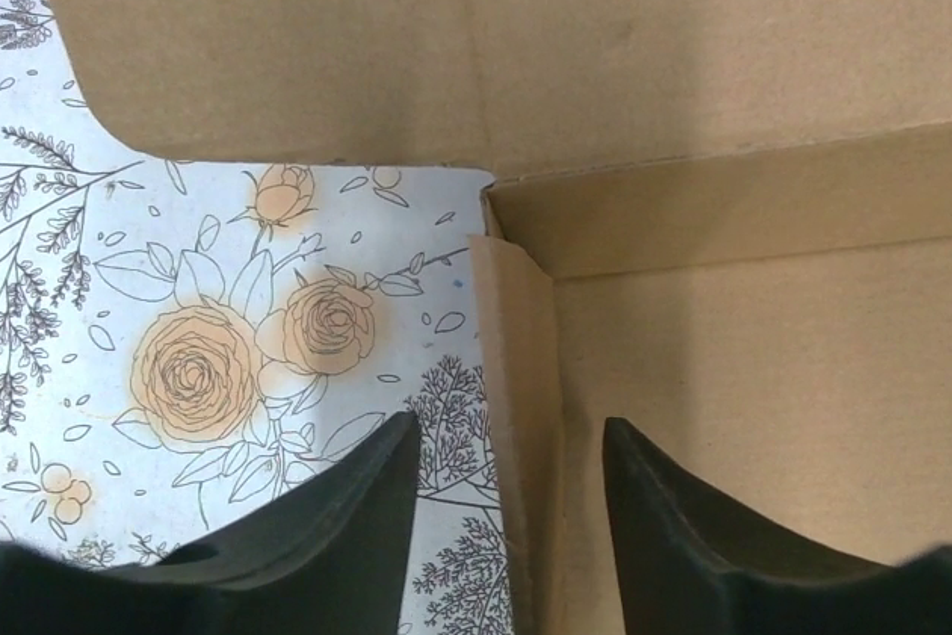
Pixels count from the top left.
Pushing the paper box at x=825, y=198 from its right side in the image, would it travel toward the middle or the edge of the photo?
the middle
If a grasp were aimed at the exact centre of this view, on which side of the gripper would the paper box at x=825, y=198 be, right or left?
right
